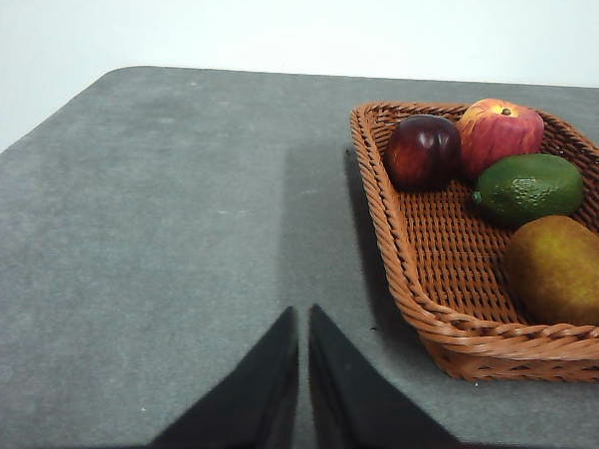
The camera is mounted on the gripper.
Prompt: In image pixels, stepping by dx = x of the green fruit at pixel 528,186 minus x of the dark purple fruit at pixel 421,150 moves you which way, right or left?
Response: right

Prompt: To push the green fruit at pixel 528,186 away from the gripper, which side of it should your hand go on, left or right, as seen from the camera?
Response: left

